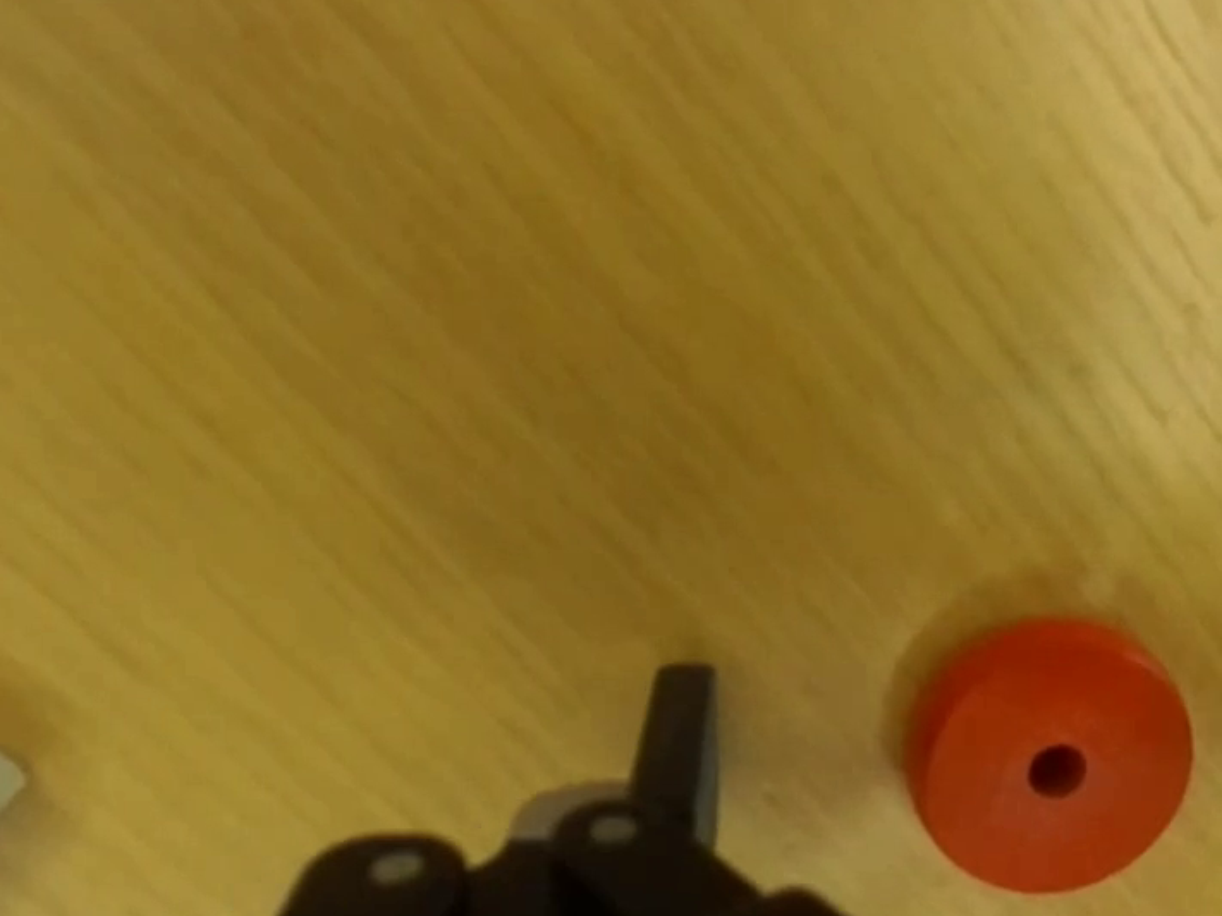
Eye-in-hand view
the orange disc breadth (centimeters): 3.7
range to the orange disc (centimeters): 16.0
